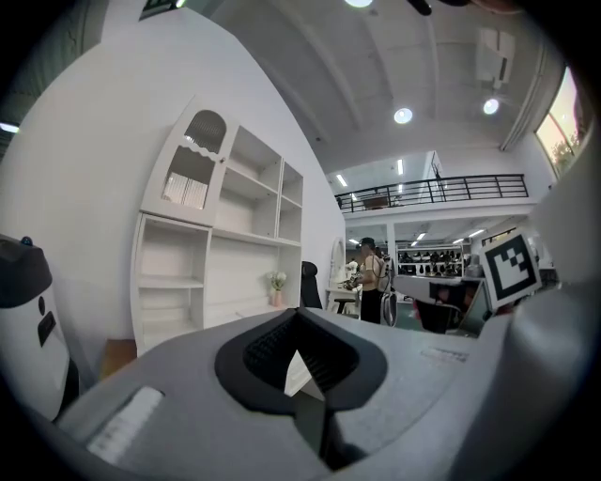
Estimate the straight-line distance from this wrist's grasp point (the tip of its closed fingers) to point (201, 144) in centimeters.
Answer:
78.4

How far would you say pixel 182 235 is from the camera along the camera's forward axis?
0.650m

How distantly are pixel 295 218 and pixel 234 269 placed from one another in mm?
629

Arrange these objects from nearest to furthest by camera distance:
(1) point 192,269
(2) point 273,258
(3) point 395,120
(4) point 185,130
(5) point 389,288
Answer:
1. (4) point 185,130
2. (1) point 192,269
3. (2) point 273,258
4. (5) point 389,288
5. (3) point 395,120

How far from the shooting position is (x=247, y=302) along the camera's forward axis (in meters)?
0.935

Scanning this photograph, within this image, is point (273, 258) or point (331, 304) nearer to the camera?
point (273, 258)

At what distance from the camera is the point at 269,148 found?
2.972 ft

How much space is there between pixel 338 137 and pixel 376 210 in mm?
3138

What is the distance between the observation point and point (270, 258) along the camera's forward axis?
118.9 cm

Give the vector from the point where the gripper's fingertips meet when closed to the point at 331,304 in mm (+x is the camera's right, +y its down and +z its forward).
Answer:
(472, 936, 1839)

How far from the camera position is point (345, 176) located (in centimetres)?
548.5

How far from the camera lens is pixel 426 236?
4.074 m

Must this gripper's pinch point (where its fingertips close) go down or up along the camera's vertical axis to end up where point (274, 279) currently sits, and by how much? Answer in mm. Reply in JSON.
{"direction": "down", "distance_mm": 266}

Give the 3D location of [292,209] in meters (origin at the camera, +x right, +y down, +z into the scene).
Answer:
(-0.052, -0.245, 1.225)

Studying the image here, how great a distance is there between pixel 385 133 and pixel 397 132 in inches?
16.37

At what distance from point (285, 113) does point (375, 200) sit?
14.018 ft

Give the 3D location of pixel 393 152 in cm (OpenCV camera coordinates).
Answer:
(331.1, -296.1, 394.0)

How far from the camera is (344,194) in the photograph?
5141 mm

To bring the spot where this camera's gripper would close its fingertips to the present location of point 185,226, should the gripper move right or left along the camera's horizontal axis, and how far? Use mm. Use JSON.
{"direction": "left", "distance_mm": 476}

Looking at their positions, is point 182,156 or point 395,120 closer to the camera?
point 182,156

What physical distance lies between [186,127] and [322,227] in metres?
1.885

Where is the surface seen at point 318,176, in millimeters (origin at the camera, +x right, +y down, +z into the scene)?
(326, -987, 2147)

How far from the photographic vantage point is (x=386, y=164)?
449.8 cm

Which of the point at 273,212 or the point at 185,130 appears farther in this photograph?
the point at 273,212

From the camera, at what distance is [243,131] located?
74.1cm

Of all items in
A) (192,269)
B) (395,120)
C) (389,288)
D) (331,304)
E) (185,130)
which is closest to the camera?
(185,130)

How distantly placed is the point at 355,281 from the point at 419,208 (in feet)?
11.941
